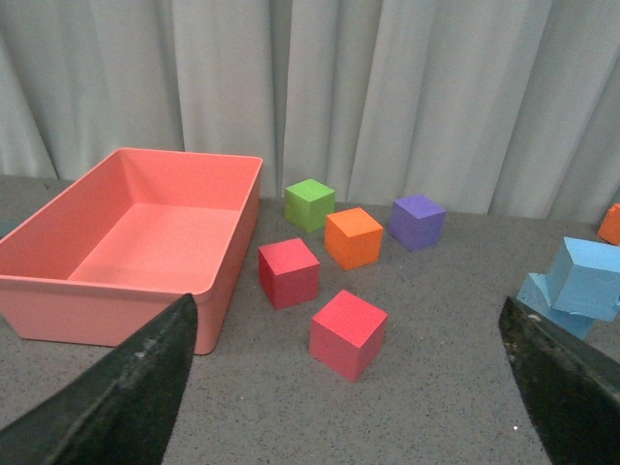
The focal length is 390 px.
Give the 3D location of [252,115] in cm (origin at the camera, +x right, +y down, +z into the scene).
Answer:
(-9.7, -20.7, 65.3)

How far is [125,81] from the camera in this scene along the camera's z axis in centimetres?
63.1

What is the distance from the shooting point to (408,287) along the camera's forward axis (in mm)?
539

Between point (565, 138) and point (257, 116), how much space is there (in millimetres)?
513

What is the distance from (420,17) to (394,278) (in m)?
0.375

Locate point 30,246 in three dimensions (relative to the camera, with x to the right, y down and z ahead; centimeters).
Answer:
(-32.1, 0.9, 44.0)

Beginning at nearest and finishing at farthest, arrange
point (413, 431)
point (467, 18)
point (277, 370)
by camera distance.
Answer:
1. point (413, 431)
2. point (277, 370)
3. point (467, 18)

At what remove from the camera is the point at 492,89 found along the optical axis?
23.38 inches

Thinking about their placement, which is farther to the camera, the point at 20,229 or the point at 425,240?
the point at 425,240

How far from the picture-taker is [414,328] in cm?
47.3

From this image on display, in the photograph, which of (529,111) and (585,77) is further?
(529,111)

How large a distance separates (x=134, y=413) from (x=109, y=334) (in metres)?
0.390

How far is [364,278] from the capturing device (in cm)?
55.1

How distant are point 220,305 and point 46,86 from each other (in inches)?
22.02

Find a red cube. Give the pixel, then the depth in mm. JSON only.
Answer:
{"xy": [347, 332], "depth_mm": 390}

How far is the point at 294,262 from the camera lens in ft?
1.564

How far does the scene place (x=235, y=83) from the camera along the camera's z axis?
2.052ft

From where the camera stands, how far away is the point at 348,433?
0.359 meters
